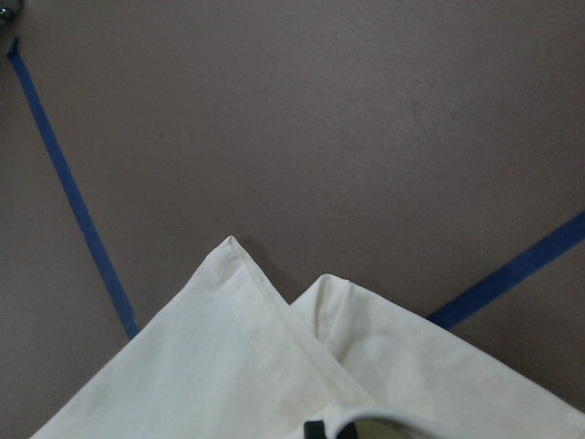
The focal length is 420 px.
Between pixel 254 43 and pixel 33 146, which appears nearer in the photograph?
pixel 254 43

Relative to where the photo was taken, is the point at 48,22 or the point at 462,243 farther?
the point at 48,22

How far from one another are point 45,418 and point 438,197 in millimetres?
256

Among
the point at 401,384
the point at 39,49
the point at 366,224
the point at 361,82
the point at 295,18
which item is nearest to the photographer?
the point at 401,384

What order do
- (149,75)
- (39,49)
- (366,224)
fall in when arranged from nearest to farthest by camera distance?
(366,224)
(149,75)
(39,49)

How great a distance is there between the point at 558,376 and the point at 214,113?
0.23 m

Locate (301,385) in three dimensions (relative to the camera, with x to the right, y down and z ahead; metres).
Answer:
(0.004, 0.081, 0.204)

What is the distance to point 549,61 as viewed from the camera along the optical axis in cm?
21.3

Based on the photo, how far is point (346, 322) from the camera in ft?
0.67

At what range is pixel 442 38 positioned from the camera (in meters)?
0.23

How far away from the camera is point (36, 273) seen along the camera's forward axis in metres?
0.28

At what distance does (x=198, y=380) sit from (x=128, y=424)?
48 millimetres

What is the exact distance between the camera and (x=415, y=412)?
7.34 inches

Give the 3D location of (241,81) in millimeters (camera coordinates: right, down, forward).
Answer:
(-33, -86, 265)

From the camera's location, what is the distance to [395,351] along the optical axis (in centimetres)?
19.5

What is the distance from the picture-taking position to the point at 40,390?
9.97 inches

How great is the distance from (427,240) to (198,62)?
0.19 m

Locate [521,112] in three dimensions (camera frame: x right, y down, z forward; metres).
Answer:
(0.113, -0.052, 0.210)

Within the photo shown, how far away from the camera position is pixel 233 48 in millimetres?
274

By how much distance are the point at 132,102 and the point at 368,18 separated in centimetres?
16.4

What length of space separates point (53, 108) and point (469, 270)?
30.0 centimetres

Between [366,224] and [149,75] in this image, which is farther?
[149,75]

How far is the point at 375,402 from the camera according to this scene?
0.630 feet
